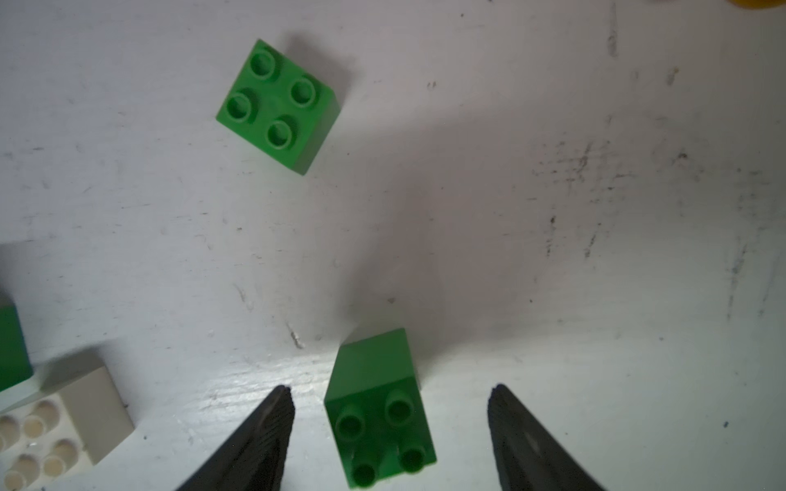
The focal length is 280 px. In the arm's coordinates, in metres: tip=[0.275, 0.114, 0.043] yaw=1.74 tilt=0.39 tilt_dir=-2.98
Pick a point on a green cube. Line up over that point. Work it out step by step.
Green cube: at (379, 408)
Going straight down, the gripper lands at: (392, 399)
Error right in the image ≈ -0.004 m
Error up in the image ≈ 0.000 m
Image right, in the arm's axes = (cos(yaw), sin(yaw)) = (cos(1.74), sin(1.74)) = (-0.168, 0.986)
Image up, in the arm's axes = (-sin(yaw), cos(yaw)) = (-0.986, -0.168)
Move = error right · image right + error up · image up = -0.004 · (-0.168, 0.986) + 0.000 · (-0.986, -0.168) = (0.001, -0.004) m
Target = tip + move = (0.275, 0.114) + (0.001, -0.004) = (0.276, 0.110) m
Distance to move = √(0.001² + (-0.004)²) = 0.004 m
Lined up already (within 0.02 m)? 0.004 < 0.02, so yes
